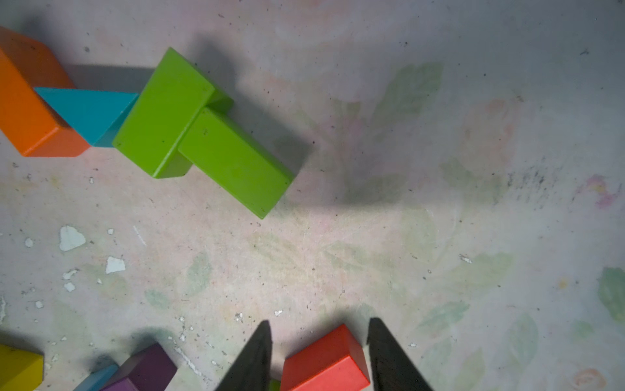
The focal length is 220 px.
Input: From where this photo was taken, how far away is point 101,295?
A: 29.6 cm
B: 50.9 cm
C: 17.3 cm
Output: C
Input: how far away is point 546,90 from the camera in this shot
A: 14.8 cm
B: 21.4 cm
Output: A
Input: Between point 125,268 and point 188,120, which is nearer the lens?
A: point 188,120
B: point 125,268
Output: A
Input: Tell me the distance from the viewpoint to point 299,340.
A: 25.6 cm
B: 18.1 cm
Output: B
Input: At what distance from the camera does point 293,225 appear?
A: 30.2 cm
B: 16.4 cm
Output: B
Input: Point 478,171 is less than 20 cm from camera, true?
A: Yes
B: No
Output: A
